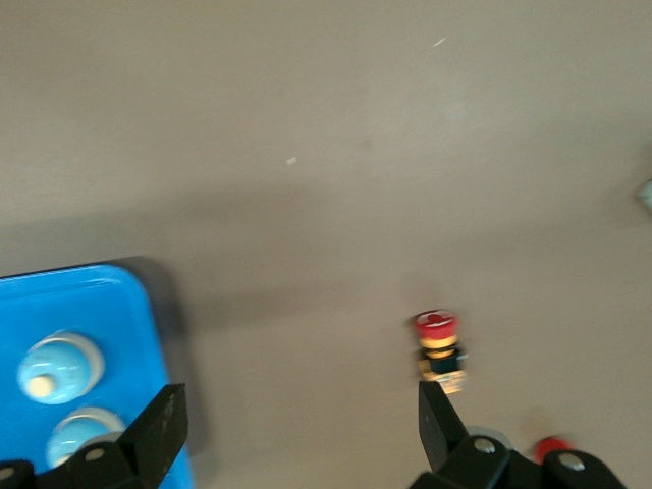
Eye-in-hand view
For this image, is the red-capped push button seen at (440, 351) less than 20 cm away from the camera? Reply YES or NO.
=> NO
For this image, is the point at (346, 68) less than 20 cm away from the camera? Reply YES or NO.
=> NO
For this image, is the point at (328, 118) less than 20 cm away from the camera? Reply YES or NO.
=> NO
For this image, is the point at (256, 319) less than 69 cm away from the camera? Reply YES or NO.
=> YES
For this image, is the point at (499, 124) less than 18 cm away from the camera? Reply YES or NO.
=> NO
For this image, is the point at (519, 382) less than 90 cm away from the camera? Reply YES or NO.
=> YES
